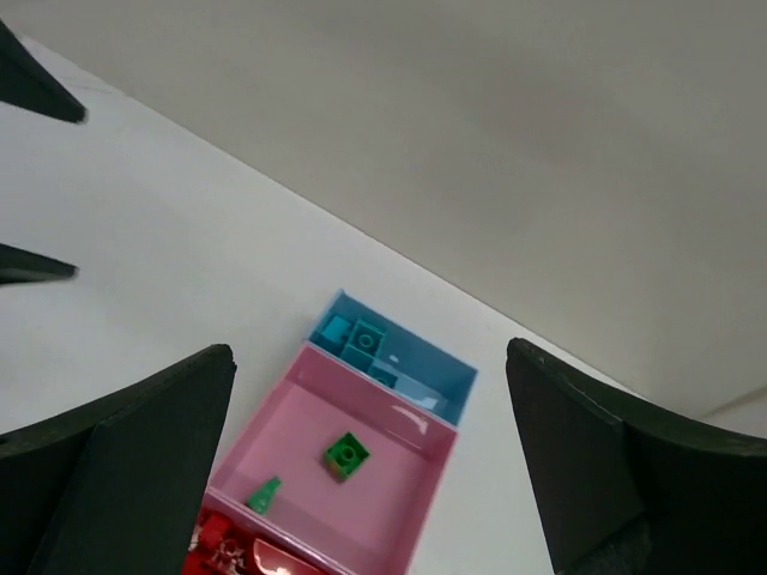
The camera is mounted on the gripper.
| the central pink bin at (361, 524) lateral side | Left. |
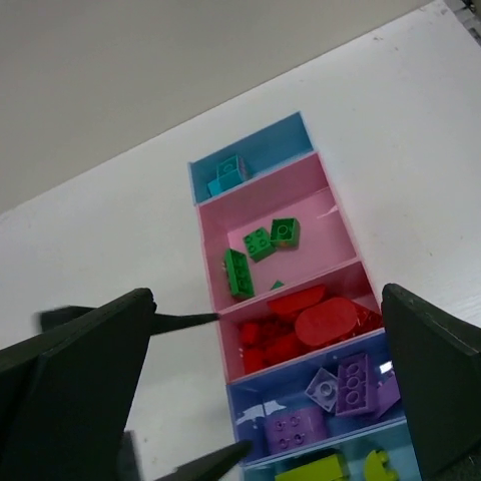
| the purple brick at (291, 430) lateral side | Right. |
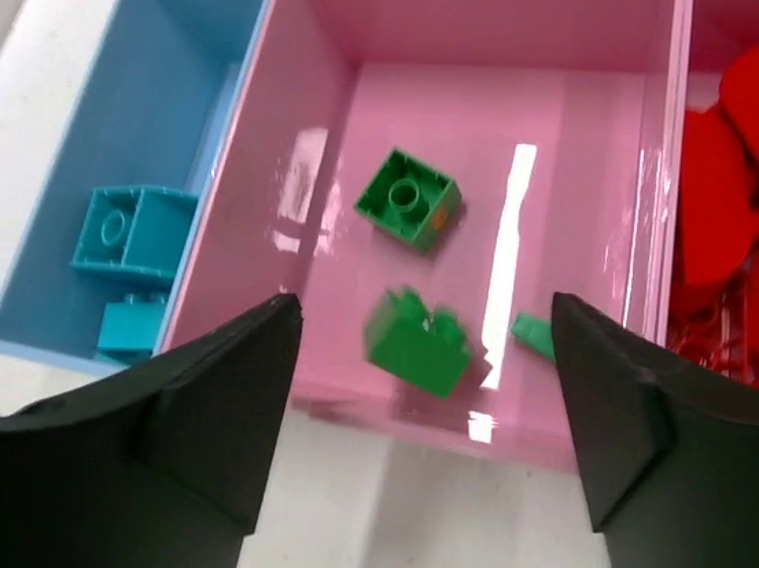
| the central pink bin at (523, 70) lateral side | Right. |
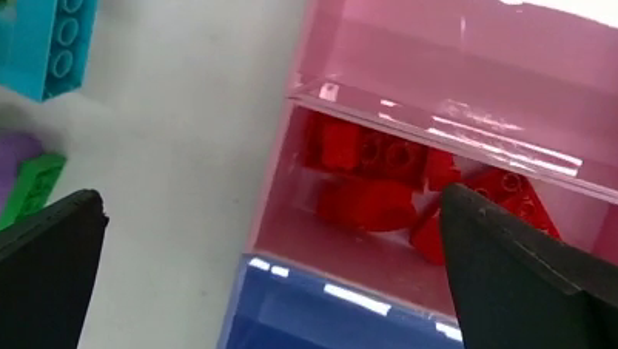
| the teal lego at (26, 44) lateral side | Left. |
